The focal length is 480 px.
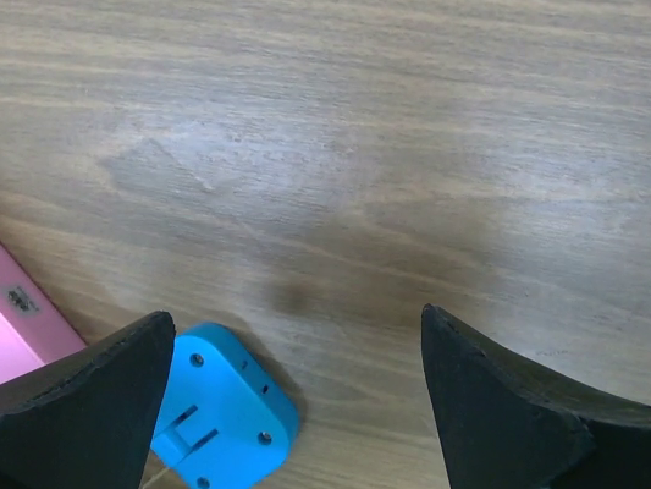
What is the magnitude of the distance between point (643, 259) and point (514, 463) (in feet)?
0.38

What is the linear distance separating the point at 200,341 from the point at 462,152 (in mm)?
117

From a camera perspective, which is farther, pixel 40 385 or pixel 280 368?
pixel 280 368

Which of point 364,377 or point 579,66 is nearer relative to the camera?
point 579,66

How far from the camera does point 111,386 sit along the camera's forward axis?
102mm

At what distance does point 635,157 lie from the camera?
158 mm

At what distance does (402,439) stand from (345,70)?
14.1cm

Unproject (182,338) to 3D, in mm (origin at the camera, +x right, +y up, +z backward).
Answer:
(-55, -36, -182)

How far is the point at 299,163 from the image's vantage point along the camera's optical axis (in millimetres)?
178

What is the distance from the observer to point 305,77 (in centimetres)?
17.3

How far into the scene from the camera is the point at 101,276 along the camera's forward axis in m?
0.20

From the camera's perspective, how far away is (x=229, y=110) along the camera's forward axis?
0.18 metres

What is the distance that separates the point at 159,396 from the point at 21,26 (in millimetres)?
160

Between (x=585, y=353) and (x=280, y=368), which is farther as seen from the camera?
(x=280, y=368)

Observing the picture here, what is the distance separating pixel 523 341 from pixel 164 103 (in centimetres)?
16.0

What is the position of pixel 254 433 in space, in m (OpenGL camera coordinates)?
(-0.027, -0.073, -0.183)

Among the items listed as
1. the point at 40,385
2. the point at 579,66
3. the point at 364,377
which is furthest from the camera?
the point at 364,377

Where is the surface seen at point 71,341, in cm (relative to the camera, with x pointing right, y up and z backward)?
(-10.6, -4.1, -19.7)

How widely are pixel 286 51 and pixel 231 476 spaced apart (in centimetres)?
16.3

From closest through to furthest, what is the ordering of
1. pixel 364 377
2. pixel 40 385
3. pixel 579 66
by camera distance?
pixel 40 385, pixel 579 66, pixel 364 377

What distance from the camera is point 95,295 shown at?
204mm

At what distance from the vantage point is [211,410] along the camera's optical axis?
0.18 meters

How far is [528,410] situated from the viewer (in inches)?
2.96
